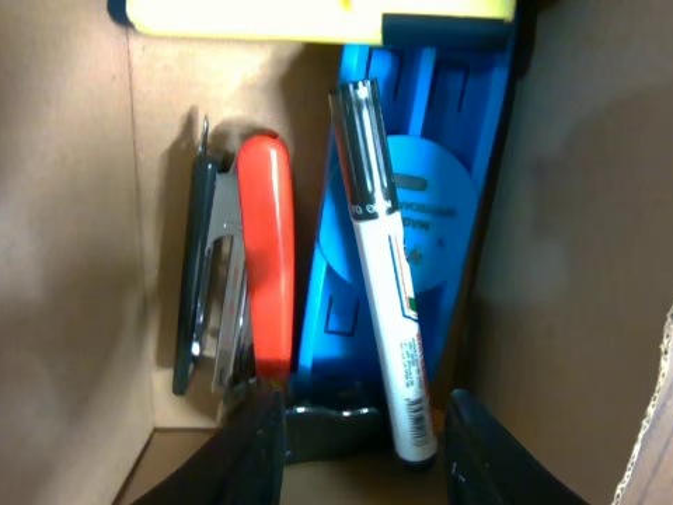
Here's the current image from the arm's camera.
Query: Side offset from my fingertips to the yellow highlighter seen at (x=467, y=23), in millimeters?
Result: Right: 28 millimeters
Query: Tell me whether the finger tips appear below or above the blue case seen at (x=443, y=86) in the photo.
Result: Below
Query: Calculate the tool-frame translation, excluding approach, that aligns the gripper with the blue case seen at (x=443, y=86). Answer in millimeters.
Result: Right: 26 millimeters / up: 57 millimeters
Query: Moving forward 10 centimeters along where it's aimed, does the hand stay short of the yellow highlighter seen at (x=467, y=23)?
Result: No
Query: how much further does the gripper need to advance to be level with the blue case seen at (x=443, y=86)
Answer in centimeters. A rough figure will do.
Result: Approximately 8 centimeters
